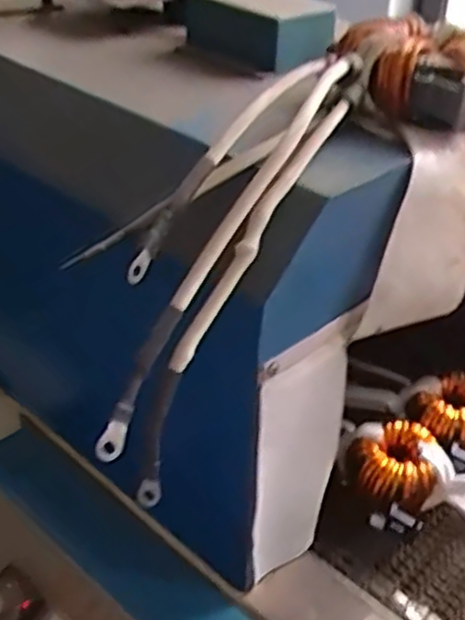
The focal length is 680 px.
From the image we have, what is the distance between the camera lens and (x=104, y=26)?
0.61 m

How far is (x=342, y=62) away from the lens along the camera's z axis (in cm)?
40.6

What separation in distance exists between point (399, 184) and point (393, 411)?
1.027 ft

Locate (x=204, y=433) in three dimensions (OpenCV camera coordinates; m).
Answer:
(-0.024, 0.123, 0.673)

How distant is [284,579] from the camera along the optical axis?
516mm

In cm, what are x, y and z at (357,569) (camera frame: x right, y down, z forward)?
(10.7, 22.0, 54.9)

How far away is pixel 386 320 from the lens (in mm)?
434

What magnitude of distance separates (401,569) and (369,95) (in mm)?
381

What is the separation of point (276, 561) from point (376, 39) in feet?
1.26

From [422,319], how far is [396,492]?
19.3 cm

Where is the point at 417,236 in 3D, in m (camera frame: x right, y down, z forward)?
(0.120, -0.046, 0.422)

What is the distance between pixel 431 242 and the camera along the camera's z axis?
42.7 centimetres

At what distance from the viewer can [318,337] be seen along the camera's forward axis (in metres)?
0.41

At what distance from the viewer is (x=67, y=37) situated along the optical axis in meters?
0.60

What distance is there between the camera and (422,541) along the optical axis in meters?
0.57

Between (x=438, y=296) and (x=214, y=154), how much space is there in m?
0.18

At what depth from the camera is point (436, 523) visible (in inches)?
22.77
